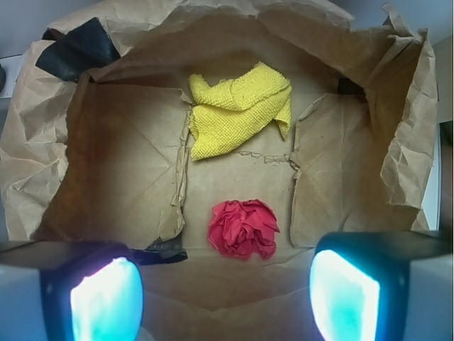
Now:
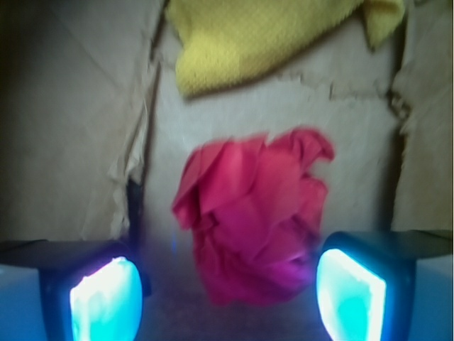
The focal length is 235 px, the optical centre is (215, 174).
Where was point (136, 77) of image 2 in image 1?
[178, 158]
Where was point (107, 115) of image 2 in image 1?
[165, 176]
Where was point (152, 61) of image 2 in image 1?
[185, 151]
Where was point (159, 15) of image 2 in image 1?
[187, 130]
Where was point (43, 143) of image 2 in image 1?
[133, 190]
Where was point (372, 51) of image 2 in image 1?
[283, 140]
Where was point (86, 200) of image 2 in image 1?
[156, 215]
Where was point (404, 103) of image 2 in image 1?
[296, 164]
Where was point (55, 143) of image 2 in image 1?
[140, 189]
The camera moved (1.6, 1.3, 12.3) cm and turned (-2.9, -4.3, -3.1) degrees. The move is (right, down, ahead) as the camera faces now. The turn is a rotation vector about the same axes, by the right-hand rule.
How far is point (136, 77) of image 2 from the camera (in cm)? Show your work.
Same point in image 1: (178, 158)
Lens distortion: small
With the camera's turn undone = (178, 158) rotated by (2.9, 4.3, 3.1) degrees = (197, 145)
Parallax in y = 145 − 77 = 68 px
Pixels from centre = 145 − 174 = -29 px
Depth = (focal length × move down − pixels from centre × move ahead) / parallax = (235 × 1.3 − (-29) × 12.3) / 68 = (305.5 − (-356.7)) / 68 = 662.2 / 68 = 9.7 cm
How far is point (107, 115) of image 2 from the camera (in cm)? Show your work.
Same point in image 1: (165, 176)
Lens distortion: small
With the camera's turn undone = (165, 176) rotated by (2.9, 4.3, 3.1) degrees = (183, 162)
Parallax in x = 183 − 107 = 76 px
Pixels from centre = 183 − 215 = -32 px
Depth = (focal length × move right − pixels from centre × move ahead) / parallax = (235 × 1.6 − (-32) × 12.3) / 76 = (376 − (-393.6)) / 76 = 769.6 / 76 = 10.1 cm
